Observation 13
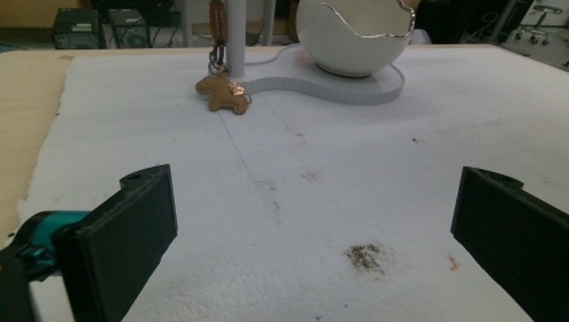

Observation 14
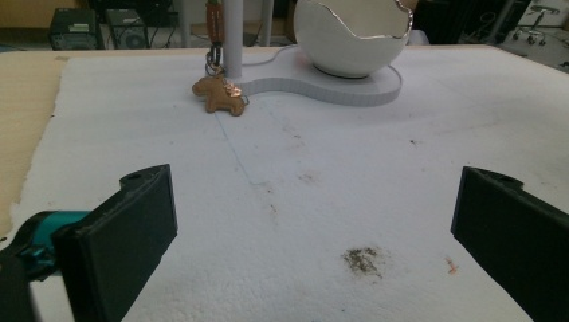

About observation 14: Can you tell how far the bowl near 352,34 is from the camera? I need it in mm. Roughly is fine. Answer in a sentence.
As far as I can tell, the bowl near 352,34 is 294 mm from the camera.
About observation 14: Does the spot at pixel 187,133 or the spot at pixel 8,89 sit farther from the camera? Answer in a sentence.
Out of the spot at pixel 187,133 and the spot at pixel 8,89, the one further from the camera is the spot at pixel 8,89.
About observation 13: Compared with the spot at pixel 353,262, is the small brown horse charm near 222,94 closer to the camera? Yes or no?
No
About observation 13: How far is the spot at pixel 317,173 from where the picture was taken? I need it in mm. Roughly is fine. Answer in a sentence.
The estimated depth of the spot at pixel 317,173 from the camera is 227 mm.
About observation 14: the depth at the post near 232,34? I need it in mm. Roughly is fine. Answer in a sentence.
The post near 232,34 sits 286 mm from the camera.
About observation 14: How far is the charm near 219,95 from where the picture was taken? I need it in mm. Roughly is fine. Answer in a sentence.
From where the picture was taken, the charm near 219,95 is about 283 mm away.
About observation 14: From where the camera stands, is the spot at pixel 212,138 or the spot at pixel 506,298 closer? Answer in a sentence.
Out of the spot at pixel 212,138 and the spot at pixel 506,298, closest to the camera is the spot at pixel 506,298.
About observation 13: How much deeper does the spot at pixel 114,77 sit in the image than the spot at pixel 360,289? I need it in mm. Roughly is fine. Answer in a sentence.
The spot at pixel 114,77 is farther from the camera than the spot at pixel 360,289 by 152 mm.
